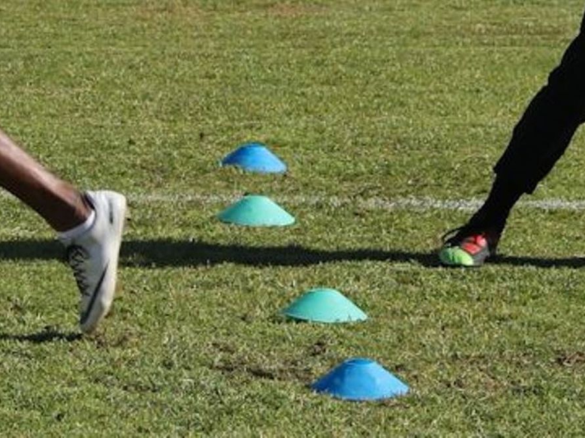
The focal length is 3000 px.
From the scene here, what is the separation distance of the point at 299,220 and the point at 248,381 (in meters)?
4.08

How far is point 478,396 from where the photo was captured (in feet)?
29.1

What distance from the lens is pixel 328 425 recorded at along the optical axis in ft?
27.5

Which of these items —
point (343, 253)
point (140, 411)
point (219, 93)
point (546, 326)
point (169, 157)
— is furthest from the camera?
point (219, 93)

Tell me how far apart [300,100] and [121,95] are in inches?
44.8

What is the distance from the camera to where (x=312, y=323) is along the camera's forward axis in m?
10.1

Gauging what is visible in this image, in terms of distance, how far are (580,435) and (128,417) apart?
4.15 ft

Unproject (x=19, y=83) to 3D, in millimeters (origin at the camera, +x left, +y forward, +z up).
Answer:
(1788, 19667, 890)

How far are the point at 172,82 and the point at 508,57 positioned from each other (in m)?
3.20

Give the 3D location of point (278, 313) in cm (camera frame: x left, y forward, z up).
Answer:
(5, 1036, -33)

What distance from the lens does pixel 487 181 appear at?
48.0 ft

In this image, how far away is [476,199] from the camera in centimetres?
1402

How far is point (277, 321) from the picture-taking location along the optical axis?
1021 cm

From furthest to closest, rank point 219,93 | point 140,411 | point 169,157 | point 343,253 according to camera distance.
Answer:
point 219,93
point 169,157
point 343,253
point 140,411

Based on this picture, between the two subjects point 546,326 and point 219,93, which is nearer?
point 546,326

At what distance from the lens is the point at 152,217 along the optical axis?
516 inches

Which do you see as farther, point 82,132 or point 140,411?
point 82,132

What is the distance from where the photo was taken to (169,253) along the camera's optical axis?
11.9 meters

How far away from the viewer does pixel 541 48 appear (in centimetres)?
2321

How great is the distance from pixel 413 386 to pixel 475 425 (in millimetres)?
622

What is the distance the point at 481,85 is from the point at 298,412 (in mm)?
11482

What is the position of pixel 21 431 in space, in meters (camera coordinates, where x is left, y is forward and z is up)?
(0.74, 8.23, -0.58)

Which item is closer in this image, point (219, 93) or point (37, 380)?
point (37, 380)
